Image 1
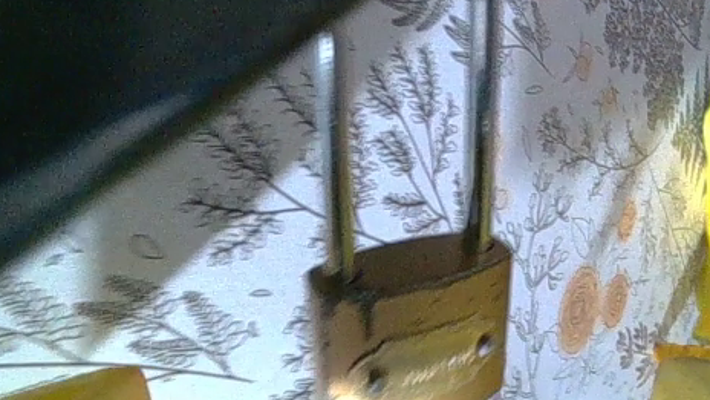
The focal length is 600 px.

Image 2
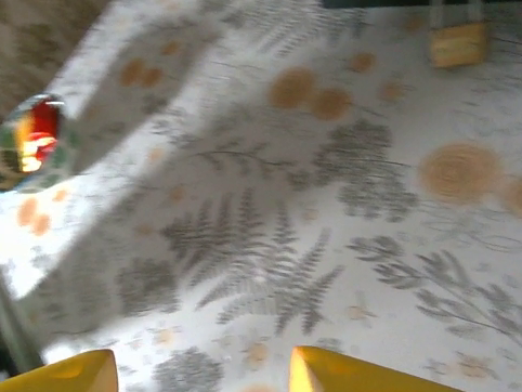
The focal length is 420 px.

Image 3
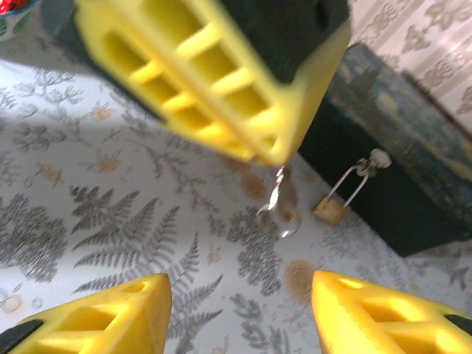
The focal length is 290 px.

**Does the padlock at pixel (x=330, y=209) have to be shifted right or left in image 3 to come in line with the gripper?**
left

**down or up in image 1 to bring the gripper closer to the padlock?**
up

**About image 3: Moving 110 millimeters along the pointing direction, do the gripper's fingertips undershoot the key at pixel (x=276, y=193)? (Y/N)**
Y

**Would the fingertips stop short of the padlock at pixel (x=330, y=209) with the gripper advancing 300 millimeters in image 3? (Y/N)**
N

